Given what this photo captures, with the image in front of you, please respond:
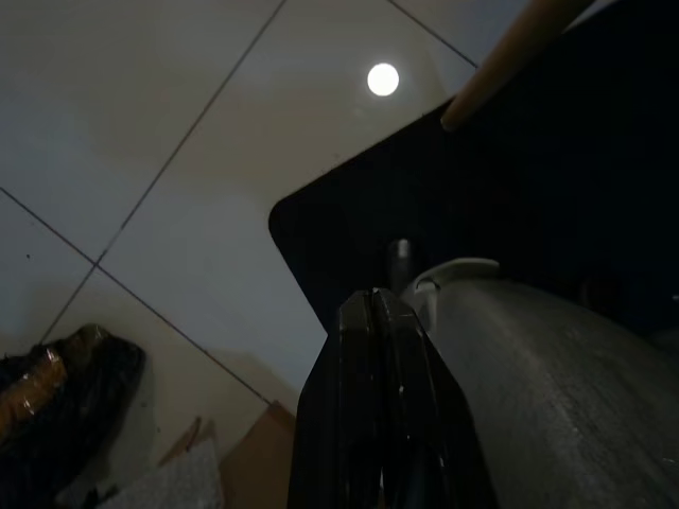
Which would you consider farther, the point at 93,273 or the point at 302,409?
the point at 93,273

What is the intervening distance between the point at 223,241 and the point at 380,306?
568 millimetres

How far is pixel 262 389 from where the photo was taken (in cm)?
64.3

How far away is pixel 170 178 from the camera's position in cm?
63.1

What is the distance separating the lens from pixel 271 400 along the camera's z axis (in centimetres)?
64.3

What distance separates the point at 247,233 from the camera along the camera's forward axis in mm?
625

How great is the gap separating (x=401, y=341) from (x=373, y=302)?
2.1 centimetres

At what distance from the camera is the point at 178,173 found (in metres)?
0.63

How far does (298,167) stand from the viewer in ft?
2.02

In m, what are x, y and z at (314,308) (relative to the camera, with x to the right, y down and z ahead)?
(-0.039, 0.082, 0.631)

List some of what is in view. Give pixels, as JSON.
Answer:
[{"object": "black mat", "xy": [509, 160]}]

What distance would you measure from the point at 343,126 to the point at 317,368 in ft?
1.84

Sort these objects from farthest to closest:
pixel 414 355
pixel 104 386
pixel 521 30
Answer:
pixel 104 386, pixel 521 30, pixel 414 355

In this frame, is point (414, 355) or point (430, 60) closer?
point (414, 355)

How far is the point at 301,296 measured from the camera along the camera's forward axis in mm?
631

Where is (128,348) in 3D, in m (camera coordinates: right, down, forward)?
(-0.315, 0.141, 0.614)

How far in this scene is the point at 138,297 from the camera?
63.9 cm

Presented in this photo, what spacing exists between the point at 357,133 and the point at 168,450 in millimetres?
568
